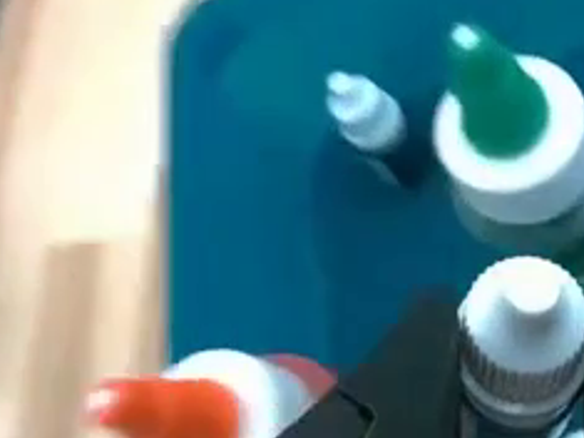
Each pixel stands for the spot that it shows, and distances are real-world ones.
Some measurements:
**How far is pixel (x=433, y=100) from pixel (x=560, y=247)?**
Around 12.1 cm.

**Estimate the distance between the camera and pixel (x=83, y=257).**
Around 29.7 cm.

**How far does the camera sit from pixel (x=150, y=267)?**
About 28.3 cm from the camera.

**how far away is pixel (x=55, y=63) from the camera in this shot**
I'd say 35.0 cm.

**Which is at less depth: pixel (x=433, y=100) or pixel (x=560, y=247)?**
Going with pixel (x=560, y=247).

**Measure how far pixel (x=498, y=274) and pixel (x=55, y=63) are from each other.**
About 29.4 cm apart.

